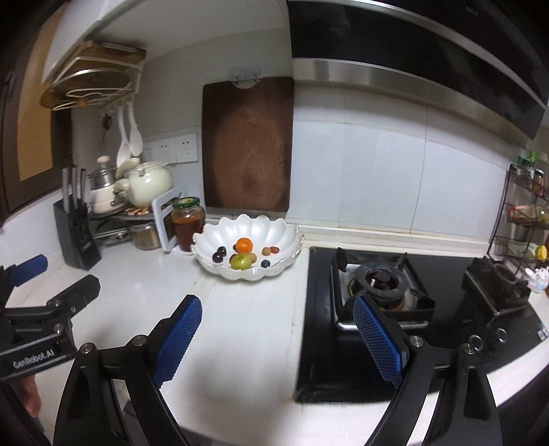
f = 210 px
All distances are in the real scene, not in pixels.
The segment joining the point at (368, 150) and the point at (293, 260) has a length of 37.3cm.
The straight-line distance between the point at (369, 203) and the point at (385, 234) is 11.4cm.
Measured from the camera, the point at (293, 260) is 47.3cm away.
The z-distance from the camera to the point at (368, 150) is 52.3cm.
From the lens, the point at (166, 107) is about 54.4cm away.
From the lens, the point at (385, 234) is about 60.9cm away.
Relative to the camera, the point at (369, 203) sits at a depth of 59.2cm.
